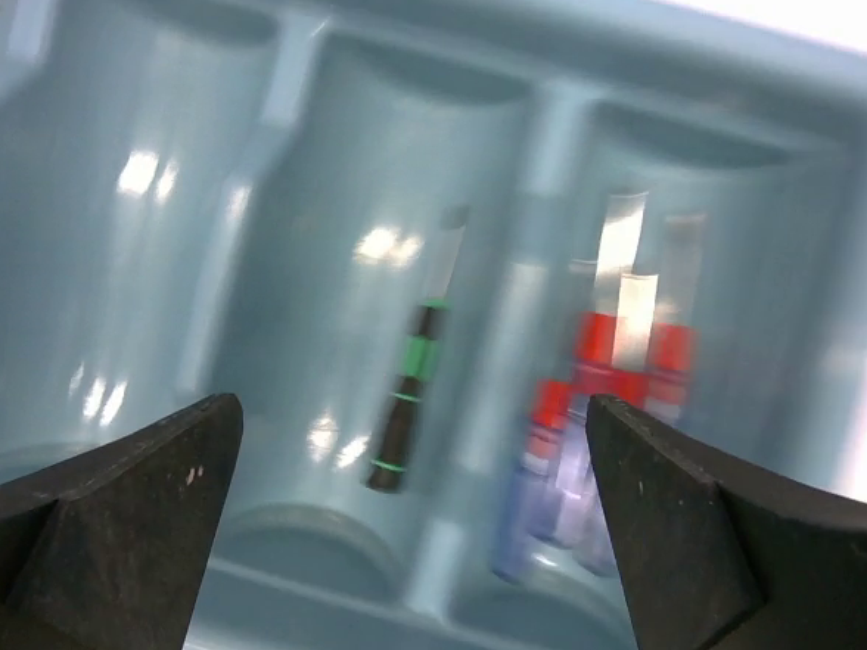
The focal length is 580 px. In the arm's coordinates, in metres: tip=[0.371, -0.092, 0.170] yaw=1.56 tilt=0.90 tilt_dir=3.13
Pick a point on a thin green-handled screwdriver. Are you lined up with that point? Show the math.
Thin green-handled screwdriver: pixel (390, 463)
Going straight down, the gripper lands at: (425, 378)
Gap right in the picture: about -0.019 m
Gap up in the picture: about -0.043 m
Picture right, in the arm's axes = (cos(yaw), sin(yaw)) = (cos(1.56), sin(1.56)) = (0.011, 1.000)
Picture up, in the arm's axes = (-sin(yaw), cos(yaw)) = (-1.000, 0.011)
Move = gap right * picture right + gap up * picture up = -0.019 * (0.011, 1.000) + (-0.043) * (-1.000, 0.011) = (0.043, -0.019) m
Target = tip + move = (0.371, -0.092) + (0.043, -0.019) = (0.414, -0.111) m
Length of the move = sqrt(0.043^2 + (-0.019)^2) = 0.047 m
Lined up (within 0.02 m)? 0.047 >= 0.02, so no
